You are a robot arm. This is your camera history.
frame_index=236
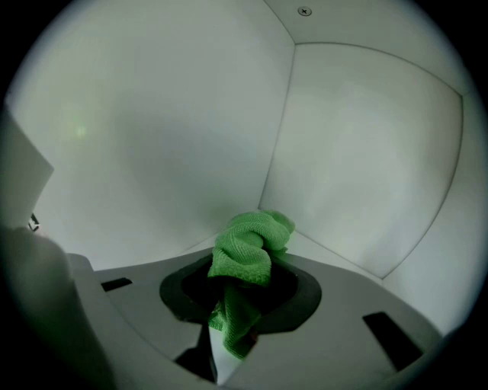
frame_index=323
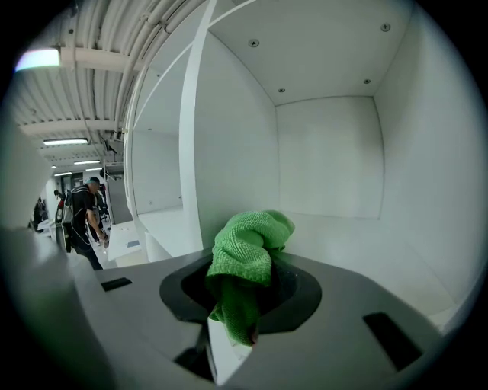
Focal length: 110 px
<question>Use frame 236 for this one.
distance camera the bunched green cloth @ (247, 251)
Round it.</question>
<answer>About 0.08 m from the camera.</answer>
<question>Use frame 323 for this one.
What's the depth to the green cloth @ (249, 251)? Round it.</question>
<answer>I'd say 0.08 m.</answer>
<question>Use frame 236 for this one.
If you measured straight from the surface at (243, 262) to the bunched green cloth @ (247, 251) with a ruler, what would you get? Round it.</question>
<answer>Just about 0.01 m.</answer>
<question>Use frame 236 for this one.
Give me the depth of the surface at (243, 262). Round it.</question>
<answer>About 0.08 m from the camera.</answer>
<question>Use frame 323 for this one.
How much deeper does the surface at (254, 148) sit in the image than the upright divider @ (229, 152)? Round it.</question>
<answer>My estimate is 0.05 m.</answer>
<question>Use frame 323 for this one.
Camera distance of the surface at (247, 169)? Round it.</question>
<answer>Somewhere near 0.16 m.</answer>
